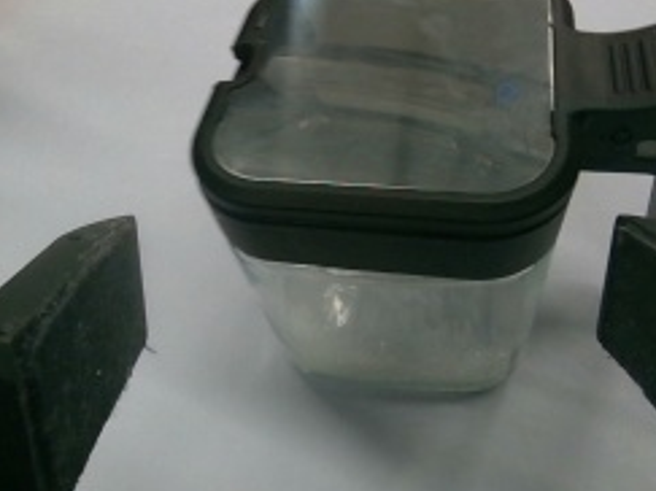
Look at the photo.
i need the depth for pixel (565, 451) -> The camera is 0.155 meters from pixel (565, 451).
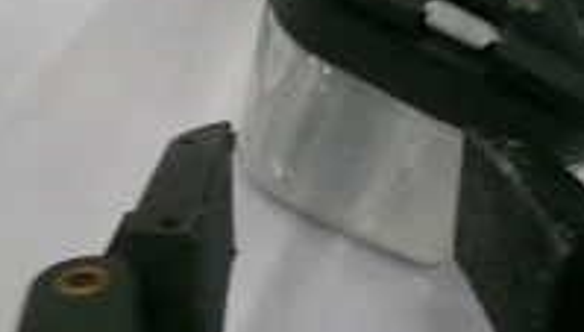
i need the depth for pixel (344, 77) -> The camera is 0.126 meters from pixel (344, 77).
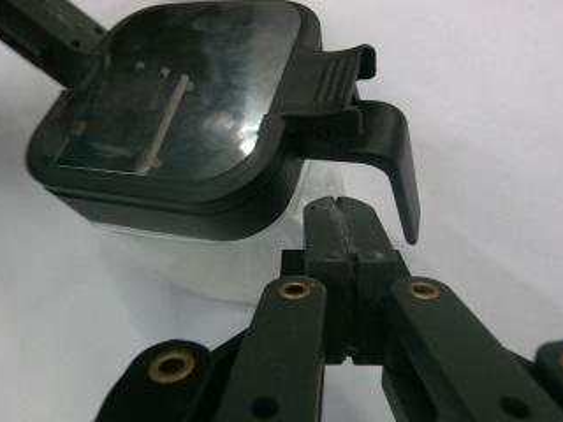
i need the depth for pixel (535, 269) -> The camera is 0.139 meters from pixel (535, 269).
